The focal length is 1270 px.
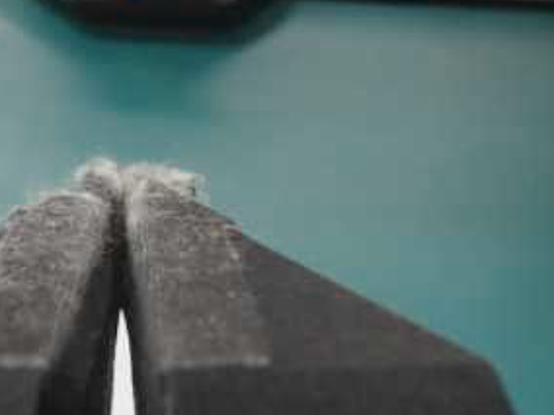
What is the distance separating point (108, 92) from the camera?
28.16 inches

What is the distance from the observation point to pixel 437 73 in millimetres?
779

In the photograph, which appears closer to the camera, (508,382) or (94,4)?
(508,382)

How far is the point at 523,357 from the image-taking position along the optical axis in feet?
1.899

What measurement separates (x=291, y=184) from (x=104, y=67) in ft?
0.490

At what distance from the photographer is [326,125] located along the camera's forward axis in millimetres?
716

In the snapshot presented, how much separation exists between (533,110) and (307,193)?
0.569 ft

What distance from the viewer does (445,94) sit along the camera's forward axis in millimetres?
760

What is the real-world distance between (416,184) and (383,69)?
120mm

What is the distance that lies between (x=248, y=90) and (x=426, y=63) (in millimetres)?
120

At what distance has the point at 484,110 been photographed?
0.751 metres

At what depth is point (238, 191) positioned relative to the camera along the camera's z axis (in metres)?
0.653

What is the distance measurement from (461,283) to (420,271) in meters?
0.020

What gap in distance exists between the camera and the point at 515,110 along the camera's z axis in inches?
29.72

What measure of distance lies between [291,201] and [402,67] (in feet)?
0.550

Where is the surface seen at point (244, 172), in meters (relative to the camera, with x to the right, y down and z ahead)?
(-0.017, -0.018, 0.668)

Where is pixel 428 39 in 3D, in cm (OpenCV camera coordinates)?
(9.5, -10.6, 81.3)

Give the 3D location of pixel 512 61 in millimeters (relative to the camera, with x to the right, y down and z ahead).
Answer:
(145, -91, 801)

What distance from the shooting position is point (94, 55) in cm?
74.8
